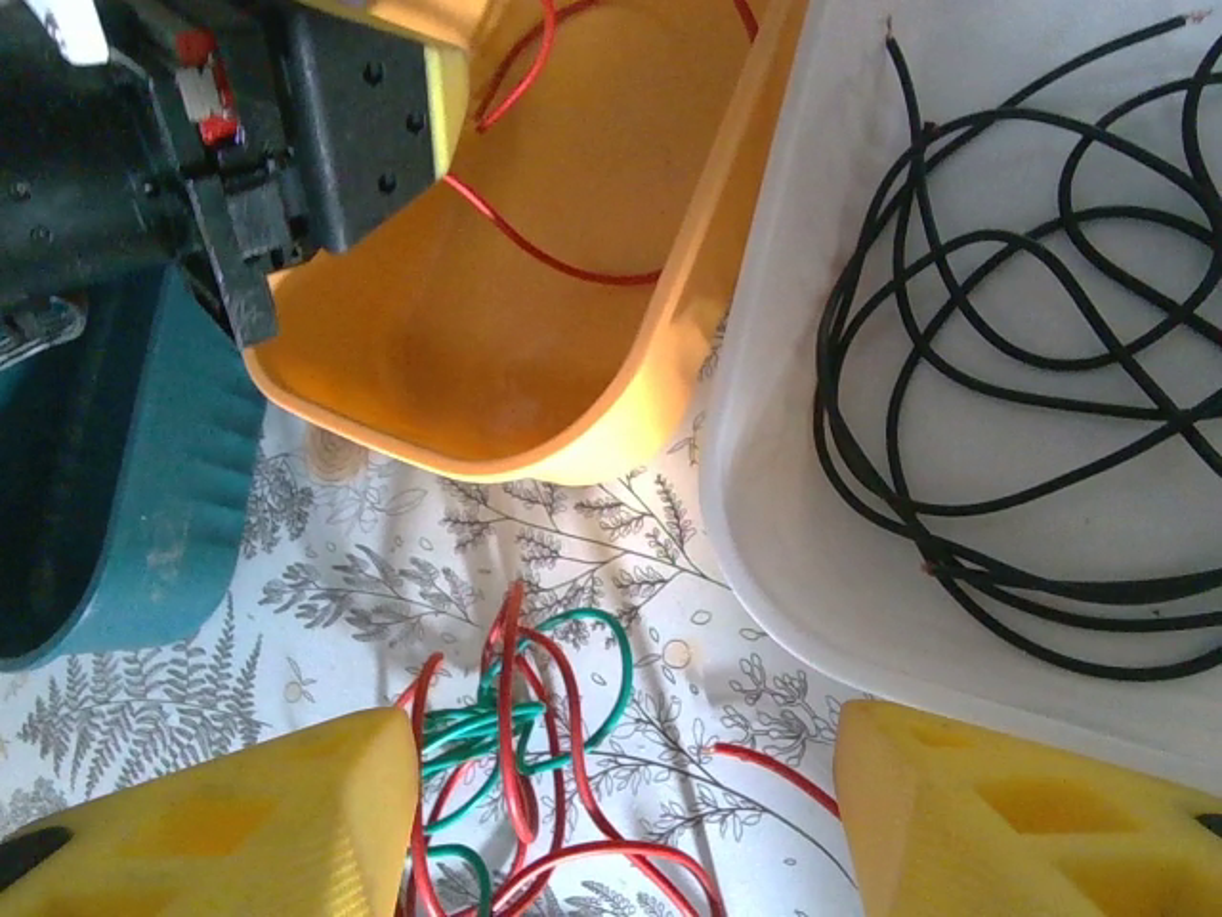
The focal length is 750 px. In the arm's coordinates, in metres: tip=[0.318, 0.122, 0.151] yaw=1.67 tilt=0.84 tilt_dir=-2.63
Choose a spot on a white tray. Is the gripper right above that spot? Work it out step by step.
White tray: pixel (842, 591)
Spot straight below the gripper: (819, 715)
Offset right in the picture ≈ 0.010 m
Offset up in the picture ≈ 0.034 m
Picture right, in the arm's axes = (cos(yaw), sin(yaw)) = (cos(1.67), sin(1.67)) = (-0.099, 0.995)
Picture up, in the arm's axes = (-sin(yaw), cos(yaw)) = (-0.995, -0.099)
Move = offset right × picture right + offset up × picture up = 0.010 × (-0.099, 0.995) + 0.034 × (-0.995, -0.099) = (-0.035, 0.007) m
Goal = tip + move = (0.318, 0.122) + (-0.035, 0.007) = (0.283, 0.129) m
Distance to move = √((-0.035)² + 0.007²) = 0.036 m
Lined up (within 0.02 m)? 0.036 ≥ 0.02, so no
